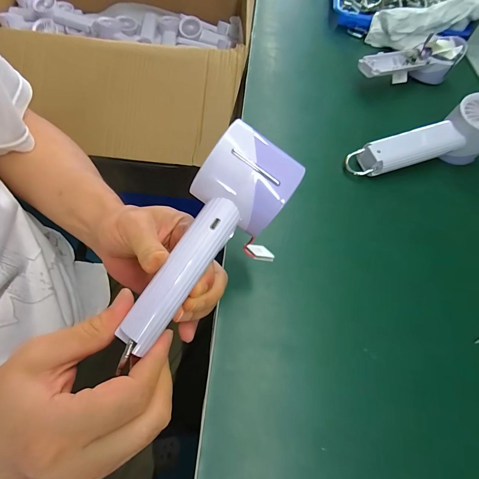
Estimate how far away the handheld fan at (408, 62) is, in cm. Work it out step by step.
Edge pixels: (359, 59), (461, 59)
True span ≈ 15.8 cm
Apparent span = 461 - 359 = 102 px
Focal length ≈ 300 px
Distance from the camera = focal length · true span / apparent span = 300 · 15.8 / 102 = 46.5 cm
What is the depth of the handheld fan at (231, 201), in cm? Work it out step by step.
Edge pixels: (284, 151), (116, 375)
True span ≈ 19.2 cm
Apparent span = √((284 - 116)² + (375 - 151)²) = 280 px
Distance from the camera = focal length · true span / apparent span = 300 · 19.2 / 280 = 20.6 cm
